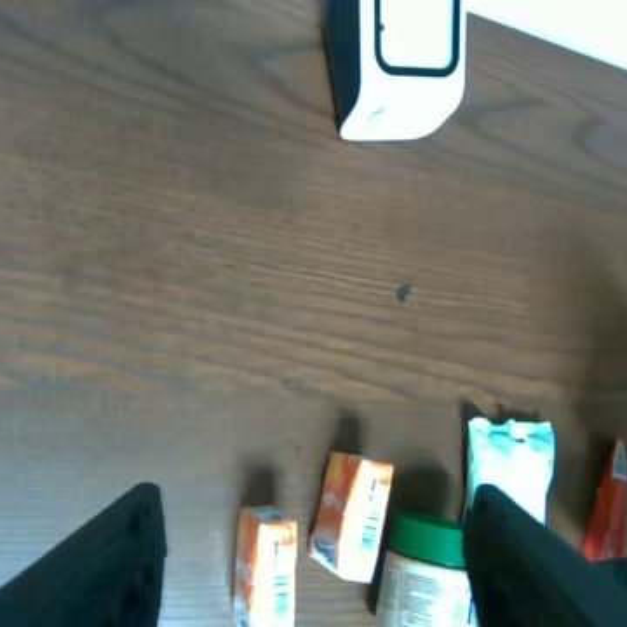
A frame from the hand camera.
| measured depth of the orange pack near 359,478 | 36.2 centimeters. |
| the orange pack near 359,478 tip-to-tip length | 7.2 centimeters. |
